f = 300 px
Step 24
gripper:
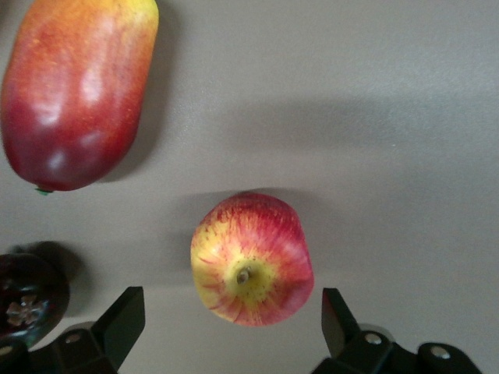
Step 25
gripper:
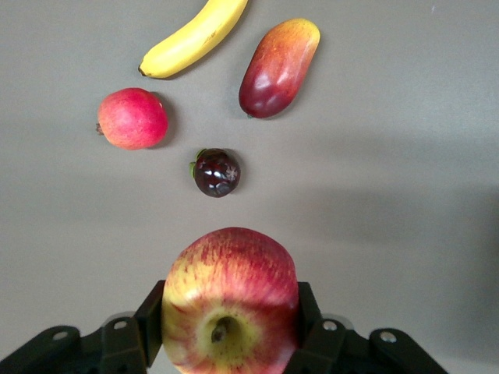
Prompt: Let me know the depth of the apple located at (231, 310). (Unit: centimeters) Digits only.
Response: 12.7

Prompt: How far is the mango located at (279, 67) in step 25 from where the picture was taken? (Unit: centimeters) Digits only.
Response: 32.5

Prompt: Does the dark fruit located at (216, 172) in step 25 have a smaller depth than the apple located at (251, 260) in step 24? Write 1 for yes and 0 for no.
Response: 0

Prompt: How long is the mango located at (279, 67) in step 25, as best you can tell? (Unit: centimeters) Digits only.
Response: 11.5

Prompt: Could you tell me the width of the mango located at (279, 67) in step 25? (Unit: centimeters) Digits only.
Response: 6.3

